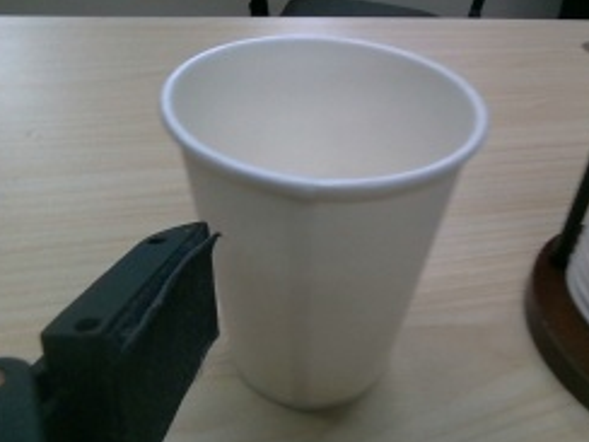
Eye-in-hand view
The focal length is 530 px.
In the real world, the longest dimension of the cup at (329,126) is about 92 millimetres.
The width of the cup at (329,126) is 60 millimetres.
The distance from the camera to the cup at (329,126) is 158 millimetres.
